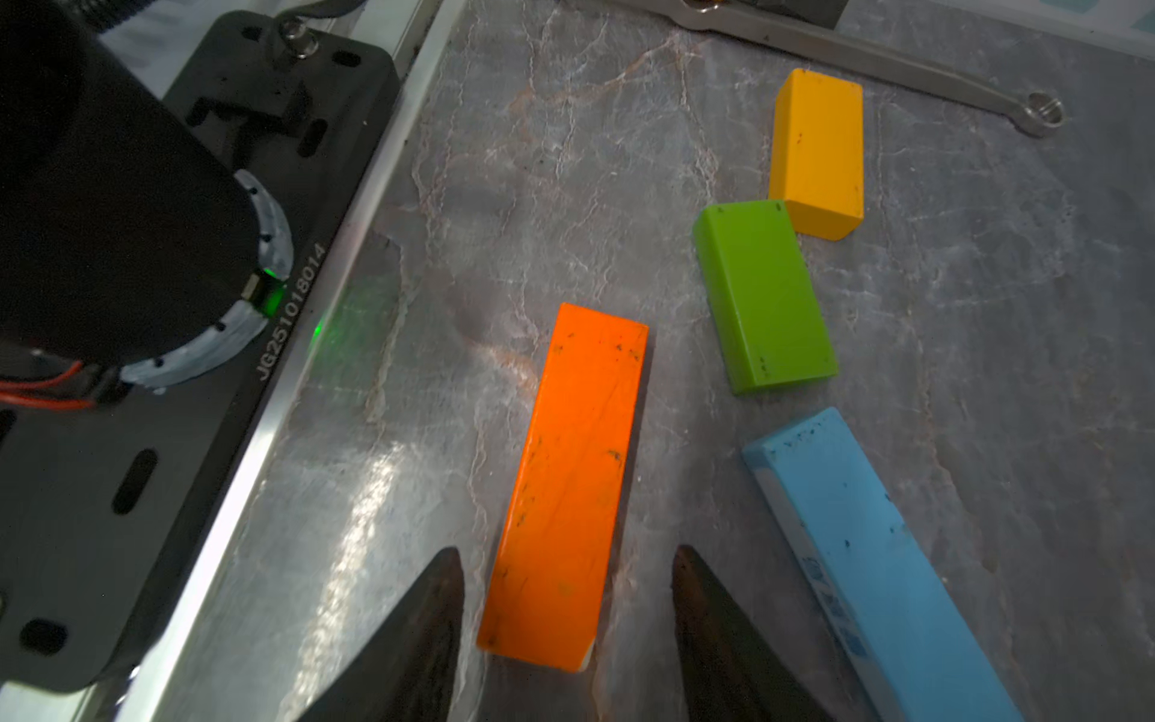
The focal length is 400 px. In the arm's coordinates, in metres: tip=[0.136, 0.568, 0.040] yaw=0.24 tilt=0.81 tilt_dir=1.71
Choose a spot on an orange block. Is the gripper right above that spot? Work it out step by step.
Orange block: pixel (580, 476)
Going straight down, the gripper lands at: (565, 573)
Gap right in the picture ≈ 0.004 m
Gap up in the picture ≈ 0.023 m
Picture right, in the arm's axes = (cos(yaw), sin(yaw)) = (cos(0.24), sin(0.24)) = (0.971, 0.238)
Picture up, in the arm's axes = (-sin(yaw), cos(yaw)) = (-0.238, 0.971)
Move = gap right · picture right + gap up · picture up = 0.004 · (0.971, 0.238) + 0.023 · (-0.238, 0.971) = (-0.002, 0.023) m
Goal = tip + move = (0.136, 0.568) + (-0.002, 0.023) = (0.134, 0.591) m
Length of the move = √((-0.002)² + 0.023²) = 0.023 m
Lined up (within 0.02 m)? 0.023 ≥ 0.02, so no
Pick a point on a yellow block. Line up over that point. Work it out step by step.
Yellow block: pixel (818, 145)
Going straight down, the gripper lands at: (565, 573)
Gap right in the picture ≈ 0.092 m
Gap up in the picture ≈ 0.134 m
Picture right, in the arm's axes = (cos(yaw), sin(yaw)) = (cos(0.24), sin(0.24)) = (0.971, 0.238)
Picture up, in the arm's axes = (-sin(yaw), cos(yaw)) = (-0.238, 0.971)
Move = gap right · picture right + gap up · picture up = 0.092 · (0.971, 0.238) + 0.134 · (-0.238, 0.971) = (0.057, 0.152) m
Goal = tip + move = (0.136, 0.568) + (0.057, 0.152) = (0.193, 0.720) m
Length of the move = √(0.057² + 0.152²) = 0.162 m
Lined up already (within 0.02 m)? 0.162 ≥ 0.02, so no
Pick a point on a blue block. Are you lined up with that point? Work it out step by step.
Blue block: pixel (875, 563)
Going straight down, the gripper lands at: (565, 573)
Gap right in the picture ≈ 0.087 m
Gap up in the picture ≈ 0.001 m
Picture right, in the arm's axes = (cos(yaw), sin(yaw)) = (cos(0.24), sin(0.24)) = (0.971, 0.238)
Picture up, in the arm's axes = (-sin(yaw), cos(yaw)) = (-0.238, 0.971)
Move = gap right · picture right + gap up · picture up = 0.087 · (0.971, 0.238) + 0.001 · (-0.238, 0.971) = (0.084, 0.022) m
Goal = tip + move = (0.136, 0.568) + (0.084, 0.022) = (0.220, 0.590) m
Length of the move = √(0.084² + 0.022²) = 0.087 m
Lined up (within 0.02 m)? 0.087 ≥ 0.02, so no
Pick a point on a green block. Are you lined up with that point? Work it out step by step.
Green block: pixel (763, 293)
Going straight down, the gripper lands at: (565, 573)
Gap right in the picture ≈ 0.064 m
Gap up in the picture ≈ 0.076 m
Picture right, in the arm's axes = (cos(yaw), sin(yaw)) = (cos(0.24), sin(0.24)) = (0.971, 0.238)
Picture up, in the arm's axes = (-sin(yaw), cos(yaw)) = (-0.238, 0.971)
Move = gap right · picture right + gap up · picture up = 0.064 · (0.971, 0.238) + 0.076 · (-0.238, 0.971) = (0.044, 0.089) m
Goal = tip + move = (0.136, 0.568) + (0.044, 0.089) = (0.180, 0.657) m
Length of the move = √(0.044² + 0.089²) = 0.099 m
Lined up (within 0.02 m)? 0.099 ≥ 0.02, so no
